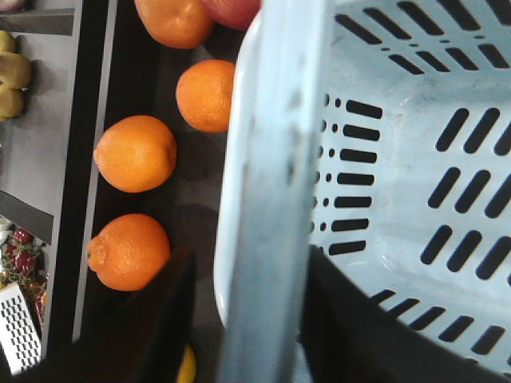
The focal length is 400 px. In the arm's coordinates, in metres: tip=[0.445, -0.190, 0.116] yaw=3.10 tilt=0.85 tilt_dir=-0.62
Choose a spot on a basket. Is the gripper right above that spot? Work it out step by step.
Basket: at (412, 211)
Going straight down, the gripper lands at: (248, 274)
Error right in the image ≈ -0.024 m (as if seen from straight overhead; perspective puts the point's pixel right of the landing spot)
Error up in the image ≈ 0.014 m
Image right, in the arm's axes = (cos(yaw), sin(yaw)) = (cos(3.10), sin(3.10)) = (-0.999, 0.042)
Image up, in the arm's axes = (-sin(yaw), cos(yaw)) = (-0.042, -0.999)
Move = error right · image right + error up · image up = -0.024 · (-0.999, 0.042) + 0.014 · (-0.042, -0.999) = (0.023, -0.015) m
Goal = tip + move = (0.445, -0.190) + (0.023, -0.015) = (0.468, -0.205) m
Length of the move = √(0.023² + (-0.015)²) = 0.027 m
Lined up (within 0.02 m)? 0.027 ≥ 0.02, so no
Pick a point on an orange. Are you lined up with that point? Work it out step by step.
Orange: at (130, 250)
Going straight down, the gripper lands at: (248, 274)
Error right in the image ≈ -0.324 m
Error up in the image ≈ -0.041 m (as if seen from straight overhead; perspective puts the point's pixel above the landing spot)
Image right, in the arm's axes = (cos(yaw), sin(yaw)) = (cos(3.10), sin(3.10)) = (-0.999, 0.042)
Image up, in the arm's axes = (-sin(yaw), cos(yaw)) = (-0.042, -0.999)
Move = error right · image right + error up · image up = -0.324 · (-0.999, 0.042) + (-0.041) · (-0.042, -0.999) = (0.325, 0.027) m
Goal = tip + move = (0.445, -0.190) + (0.325, 0.027) = (0.770, -0.163) m
Length of the move = √(0.325² + 0.027²) = 0.326 m
Lined up (within 0.02 m)? 0.326 ≥ 0.02, so no
